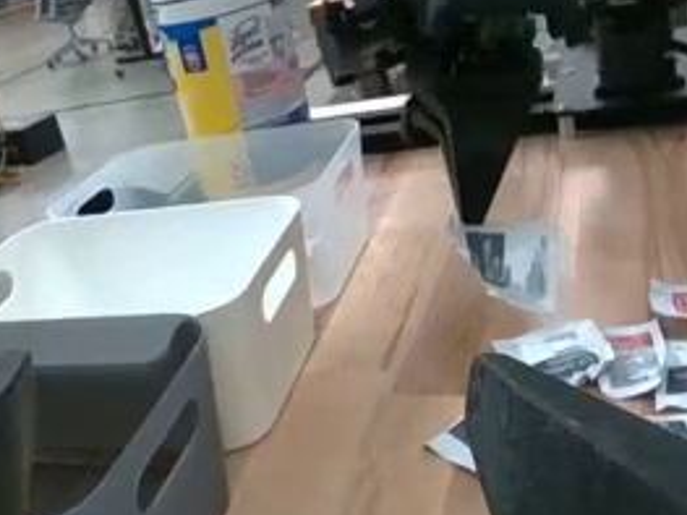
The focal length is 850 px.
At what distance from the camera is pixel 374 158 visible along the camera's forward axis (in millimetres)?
785

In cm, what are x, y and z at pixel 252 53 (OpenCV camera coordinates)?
(-7.4, -16.3, 67.2)

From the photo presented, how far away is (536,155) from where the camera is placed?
708mm

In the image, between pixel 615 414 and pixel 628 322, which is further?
pixel 628 322

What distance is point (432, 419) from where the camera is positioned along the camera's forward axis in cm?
41.4

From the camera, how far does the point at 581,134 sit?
0.730m

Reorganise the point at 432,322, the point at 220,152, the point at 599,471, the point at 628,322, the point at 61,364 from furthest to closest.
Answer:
the point at 220,152 → the point at 432,322 → the point at 628,322 → the point at 61,364 → the point at 599,471

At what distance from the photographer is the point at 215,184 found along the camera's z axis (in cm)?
65.3

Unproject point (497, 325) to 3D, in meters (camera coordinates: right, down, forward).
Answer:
(0.081, 0.037, 0.482)

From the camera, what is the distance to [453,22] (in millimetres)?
399

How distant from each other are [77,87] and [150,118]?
104.5 cm

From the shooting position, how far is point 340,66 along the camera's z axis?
0.477 m

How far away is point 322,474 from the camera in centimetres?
39.0

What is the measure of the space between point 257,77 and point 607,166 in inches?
10.67

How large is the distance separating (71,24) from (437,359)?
5532 millimetres

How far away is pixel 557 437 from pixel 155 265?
0.453 m

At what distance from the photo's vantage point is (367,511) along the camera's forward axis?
36.2cm

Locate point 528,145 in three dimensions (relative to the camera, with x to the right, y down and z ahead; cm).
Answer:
(14.8, -9.2, 73.0)

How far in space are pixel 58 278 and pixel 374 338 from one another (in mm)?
209

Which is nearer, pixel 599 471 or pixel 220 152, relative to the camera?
pixel 599 471

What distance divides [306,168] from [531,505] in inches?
21.30

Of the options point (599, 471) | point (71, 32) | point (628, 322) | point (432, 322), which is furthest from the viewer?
point (71, 32)

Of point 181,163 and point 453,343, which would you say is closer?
point 453,343
